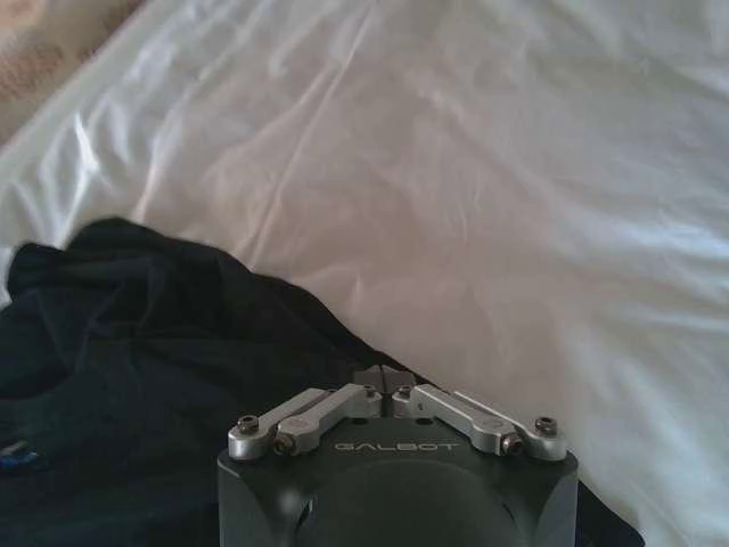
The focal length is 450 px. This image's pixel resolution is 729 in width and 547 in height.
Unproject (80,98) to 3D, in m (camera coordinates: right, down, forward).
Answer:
(-0.384, -0.245, 0.607)

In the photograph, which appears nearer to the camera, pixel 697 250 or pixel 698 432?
pixel 698 432

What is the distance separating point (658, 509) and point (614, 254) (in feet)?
0.557

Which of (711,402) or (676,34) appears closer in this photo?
(711,402)

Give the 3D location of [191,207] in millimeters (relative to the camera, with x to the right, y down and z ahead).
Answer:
(-162, -67, 430)

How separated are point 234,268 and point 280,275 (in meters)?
0.039

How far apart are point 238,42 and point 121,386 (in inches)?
19.88

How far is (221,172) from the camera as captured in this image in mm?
448

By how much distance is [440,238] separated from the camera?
0.363 m

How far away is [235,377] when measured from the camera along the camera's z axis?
0.909 feet

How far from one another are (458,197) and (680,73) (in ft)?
0.823

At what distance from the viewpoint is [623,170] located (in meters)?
0.367

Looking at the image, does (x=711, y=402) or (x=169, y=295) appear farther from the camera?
(x=169, y=295)

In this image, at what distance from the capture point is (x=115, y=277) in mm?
340

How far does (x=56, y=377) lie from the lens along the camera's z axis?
1.049ft

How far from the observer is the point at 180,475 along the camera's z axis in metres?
0.258

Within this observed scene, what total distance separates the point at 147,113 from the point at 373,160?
0.305 meters

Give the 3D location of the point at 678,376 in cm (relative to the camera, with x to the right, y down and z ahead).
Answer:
(19.8, 6.2, 27.5)

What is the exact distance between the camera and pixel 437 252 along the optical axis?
0.356 metres

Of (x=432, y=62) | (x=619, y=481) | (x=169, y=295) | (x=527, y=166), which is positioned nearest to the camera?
(x=619, y=481)

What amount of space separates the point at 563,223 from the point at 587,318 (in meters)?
0.083

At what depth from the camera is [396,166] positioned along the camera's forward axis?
1.352 ft

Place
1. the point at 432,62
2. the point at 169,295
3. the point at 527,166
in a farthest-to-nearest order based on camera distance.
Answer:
the point at 432,62 > the point at 527,166 > the point at 169,295
